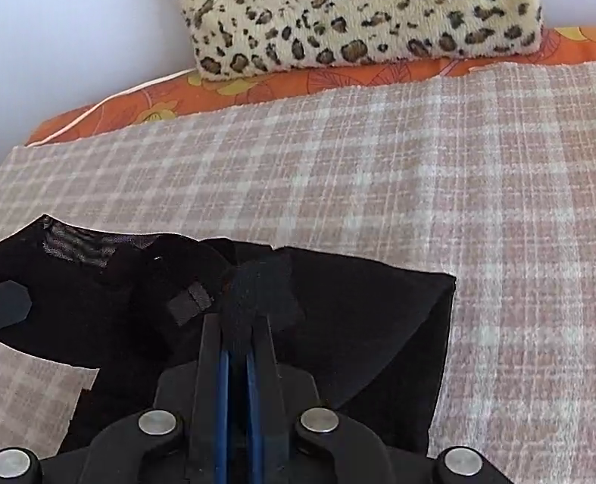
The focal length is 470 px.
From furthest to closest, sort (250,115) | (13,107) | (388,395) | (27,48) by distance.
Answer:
1. (13,107)
2. (27,48)
3. (250,115)
4. (388,395)

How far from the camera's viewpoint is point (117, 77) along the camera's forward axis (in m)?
0.666

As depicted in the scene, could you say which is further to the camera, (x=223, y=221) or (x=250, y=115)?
(x=250, y=115)

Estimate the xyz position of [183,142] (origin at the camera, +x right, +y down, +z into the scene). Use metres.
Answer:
(-0.114, -0.101, 0.452)

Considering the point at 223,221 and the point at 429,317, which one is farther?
the point at 223,221

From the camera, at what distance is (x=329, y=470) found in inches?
2.81

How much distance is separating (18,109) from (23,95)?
0.058 m

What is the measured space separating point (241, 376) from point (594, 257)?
0.799ft

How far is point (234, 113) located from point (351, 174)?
0.524 feet

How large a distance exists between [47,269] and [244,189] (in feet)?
0.732

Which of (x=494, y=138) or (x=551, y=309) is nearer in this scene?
(x=551, y=309)

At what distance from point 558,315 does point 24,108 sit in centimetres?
92.5

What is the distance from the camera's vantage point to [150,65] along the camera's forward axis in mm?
630

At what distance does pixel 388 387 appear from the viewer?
0.236 metres

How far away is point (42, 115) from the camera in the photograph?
0.783 metres

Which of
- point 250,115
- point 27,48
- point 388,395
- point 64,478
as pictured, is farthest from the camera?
point 27,48

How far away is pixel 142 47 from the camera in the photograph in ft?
1.984

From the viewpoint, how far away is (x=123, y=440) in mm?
70

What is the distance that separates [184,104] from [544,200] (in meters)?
0.396

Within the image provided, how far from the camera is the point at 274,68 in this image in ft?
1.525

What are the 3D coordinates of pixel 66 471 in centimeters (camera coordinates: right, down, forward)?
(-3.7, 3.9, 6.3)

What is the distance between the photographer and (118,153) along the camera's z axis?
0.487 meters

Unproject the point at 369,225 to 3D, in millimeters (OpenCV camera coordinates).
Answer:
(49, -11, 318)
